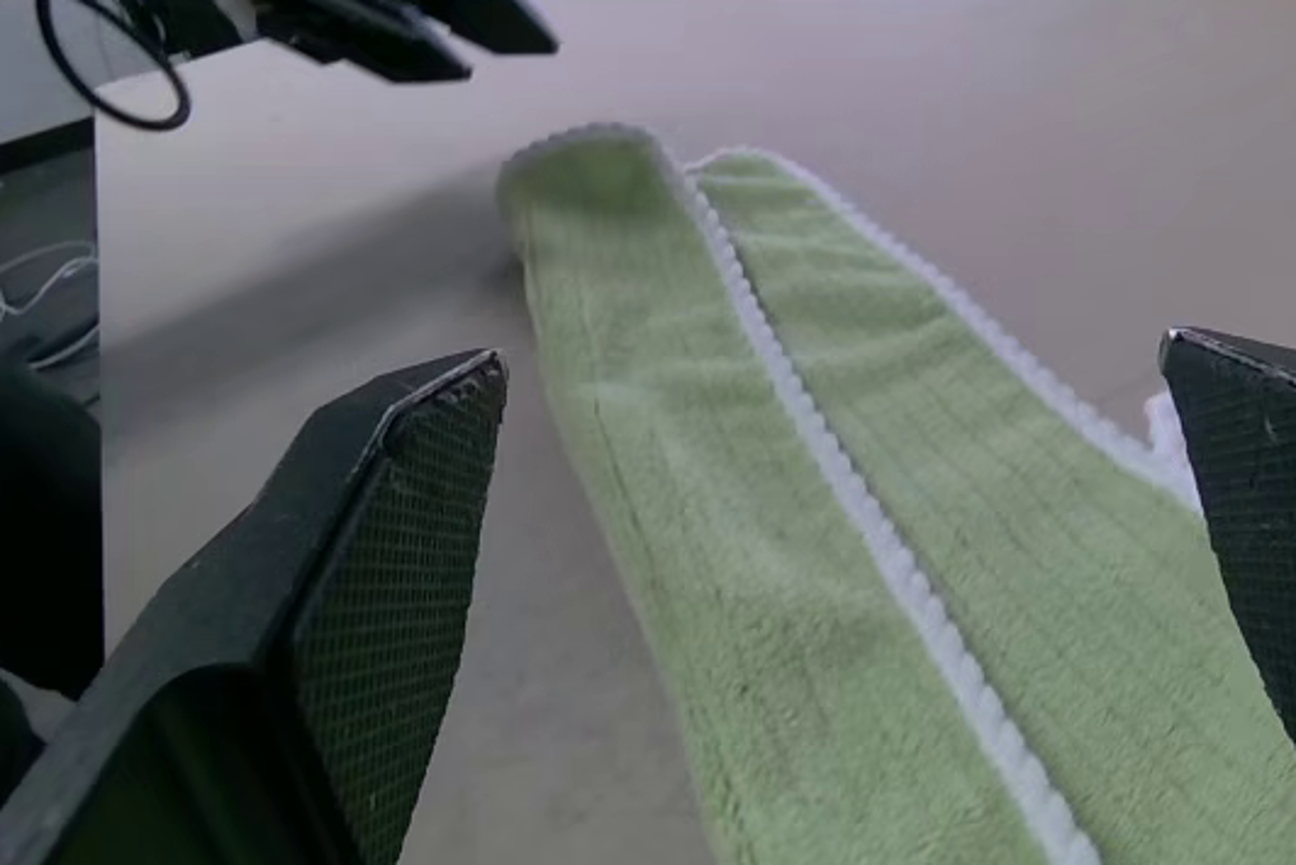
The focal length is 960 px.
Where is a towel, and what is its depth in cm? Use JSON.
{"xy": [934, 610], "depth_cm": 22.1}
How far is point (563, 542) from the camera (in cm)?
26.1
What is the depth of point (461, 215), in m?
0.413
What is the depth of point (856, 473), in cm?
25.9
